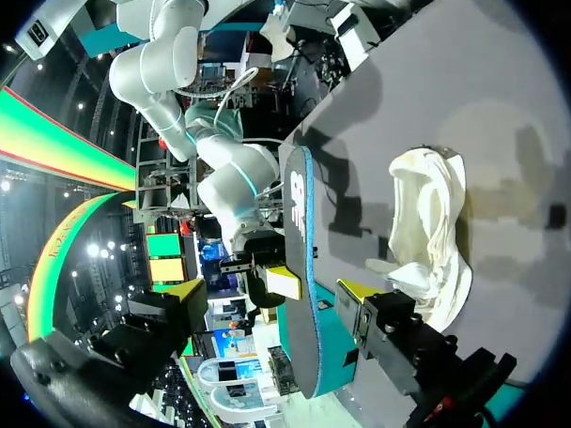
When you look at this photo, can you tell me which of the two, the spot at [351, 291] or the spot at [292, 70], is positioned farther away from the camera that took it? -> the spot at [292, 70]
When you look at this photo, can you tell me which of the two, the spot at [222, 347] or the spot at [282, 374], is positioned farther away from the camera that took it? -> the spot at [222, 347]
When you look at this photo, can you tell me which of the two, the spot at [321, 295] or the spot at [145, 259], is positioned farther away from the camera that took it? -> the spot at [145, 259]
The spot at [137, 167] is how far from the camera in m? -> 1.86 meters
